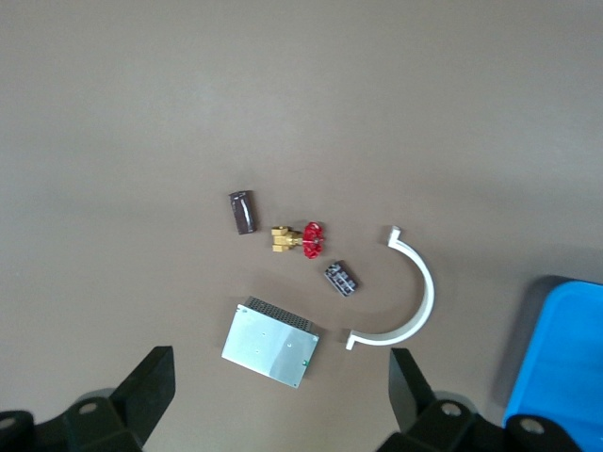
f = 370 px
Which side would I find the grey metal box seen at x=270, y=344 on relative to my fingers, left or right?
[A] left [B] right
A
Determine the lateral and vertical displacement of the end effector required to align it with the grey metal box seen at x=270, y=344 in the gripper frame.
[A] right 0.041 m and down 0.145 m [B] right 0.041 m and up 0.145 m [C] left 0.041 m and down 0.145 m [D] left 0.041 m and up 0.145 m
C
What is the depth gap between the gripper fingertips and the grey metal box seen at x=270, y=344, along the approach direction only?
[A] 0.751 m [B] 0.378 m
B
